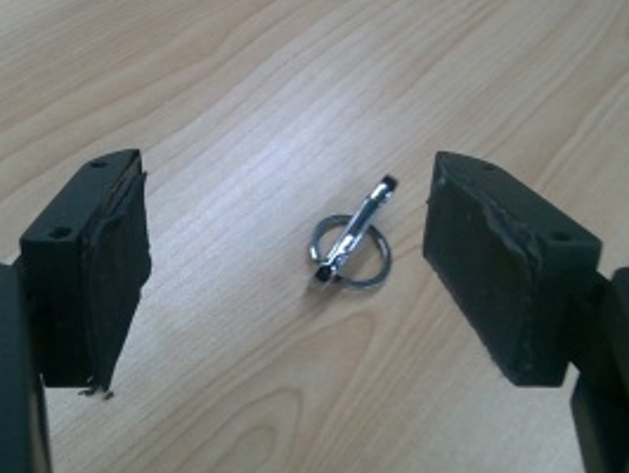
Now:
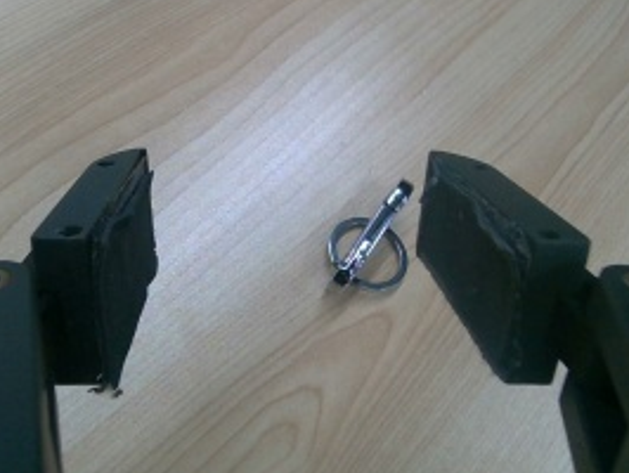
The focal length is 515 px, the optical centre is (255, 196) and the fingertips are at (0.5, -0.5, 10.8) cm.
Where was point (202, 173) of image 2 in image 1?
[181, 168]
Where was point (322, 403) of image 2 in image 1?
[302, 405]
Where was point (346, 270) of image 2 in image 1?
[327, 267]
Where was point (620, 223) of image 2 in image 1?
[607, 223]
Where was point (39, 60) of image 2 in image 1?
[15, 50]
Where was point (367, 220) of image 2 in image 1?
[350, 217]
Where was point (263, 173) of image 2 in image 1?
[244, 169]
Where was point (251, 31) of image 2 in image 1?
[235, 27]
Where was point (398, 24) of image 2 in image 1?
[383, 24]
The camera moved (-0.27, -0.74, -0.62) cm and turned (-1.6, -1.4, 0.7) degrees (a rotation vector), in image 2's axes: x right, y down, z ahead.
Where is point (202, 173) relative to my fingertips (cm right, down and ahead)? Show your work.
Match in image 1: (181, 168)
Lens distortion: small
Without the rotation = (181, 168) rotated by (1.6, 1.4, -0.7) degrees = (193, 154)
Disparity in y = 154 - 173 = -19 px
Pixels from centre = 154 - 196 = -42 px
Depth = (focal length * move down - pixels from centre * move ahead) / disparity = (515 * (-0.74) - (-42) * (-0.62)) / (-19) = (-381.1 - 26.04) / (-19) = -407.14 / (-19) = 21.4 cm
Right of the camera = (x - centre x) * depth / focal length = (202 - 255) * 21.4 / 515 = -2.2 cm
Down from the camera = (y - centre y) * depth / focal length = (173 - 196) * 21.4 / 515 = -1.0 cm
From the fingertips = (right, down, depth) - fingertips = (-2.2, -1.0, 21.4) - (0.5, -0.5, 10.8) = (-2.7, -0.5, 10.6) cm
If I closed now, would that point be between the fingertips? no
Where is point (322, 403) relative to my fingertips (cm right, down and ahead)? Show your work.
Match in image 1: (302, 405)
Lens distortion: small
Without the rotation = (302, 405) rotated by (1.6, 1.4, -0.7) degrees = (317, 388)
Disparity in y = 388 - 403 = -15 px
Pixels from centre = 388 - 196 = 192 px
Depth = (focal length * move down - pixels from centre * move ahead) / disparity = (515 * (-0.74) - 192 * (-0.62)) / (-15) = (-381.1 - (-119.04)) / (-15) = -262.06 / (-15) = 17.5 cm
Right of the camera = (x - centre x) * depth / focal length = (322 - 255) * 17.5 / 515 = 2.3 cm
Down from the camera = (y - centre y) * depth / focal length = (403 - 196) * 17.5 / 515 = 7.0 cm
From the fingertips = (right, down, depth) - fingertips = (2.3, 7.0, 17.5) - (0.5, -0.5, 10.8) = (1.8, 7.5, 6.7) cm
If I closed now, would that point be between the fingertips? no
